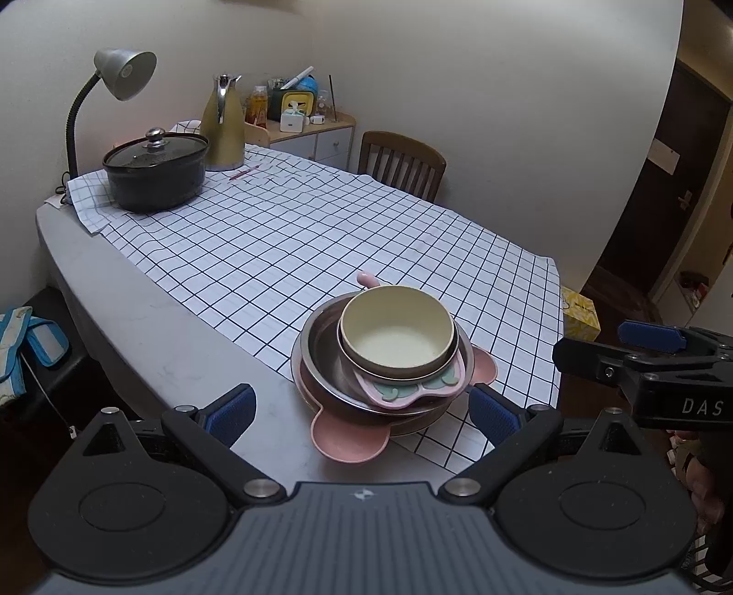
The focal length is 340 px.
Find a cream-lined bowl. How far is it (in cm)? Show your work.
Pixel: (398, 331)
Opposite edges: (339, 322), (453, 341)
Size in the image = sqrt((453 - 339)^2 + (341 - 322)^2) = 116 px
Actual size: about 10.9 cm
Depth = focal length * actual size / size in the image = 340 * 10.9 / 116 = 31.9 cm
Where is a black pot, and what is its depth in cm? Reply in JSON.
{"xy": [156, 172], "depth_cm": 56.6}
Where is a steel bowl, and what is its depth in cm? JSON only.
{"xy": [319, 350], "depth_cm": 34.0}
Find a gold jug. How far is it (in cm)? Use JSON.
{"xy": [222, 121], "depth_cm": 76.9}
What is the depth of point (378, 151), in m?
1.489
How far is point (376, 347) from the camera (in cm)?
32.4
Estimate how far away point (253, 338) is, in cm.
43.8
